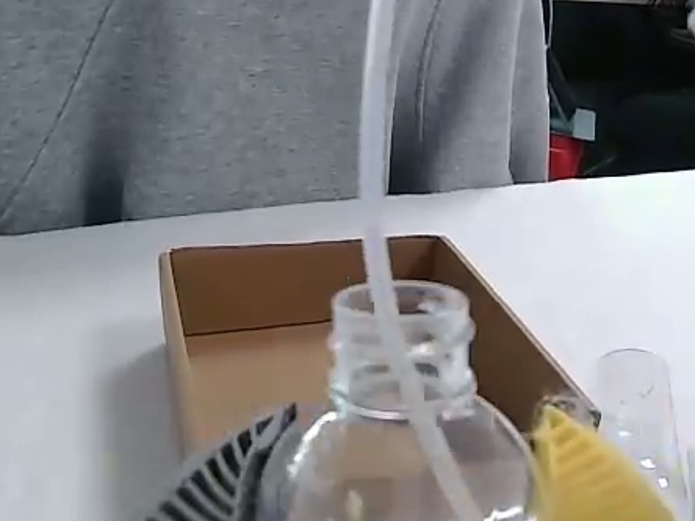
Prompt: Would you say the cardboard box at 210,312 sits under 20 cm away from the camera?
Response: No.

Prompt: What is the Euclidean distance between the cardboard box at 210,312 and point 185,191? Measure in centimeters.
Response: 15.5 cm.

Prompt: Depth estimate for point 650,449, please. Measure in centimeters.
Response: 35.3 cm.

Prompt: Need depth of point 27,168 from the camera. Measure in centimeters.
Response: 48.2 cm.

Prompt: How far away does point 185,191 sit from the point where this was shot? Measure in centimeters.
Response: 53.0 cm.

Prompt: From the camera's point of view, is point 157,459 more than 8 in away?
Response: Yes.

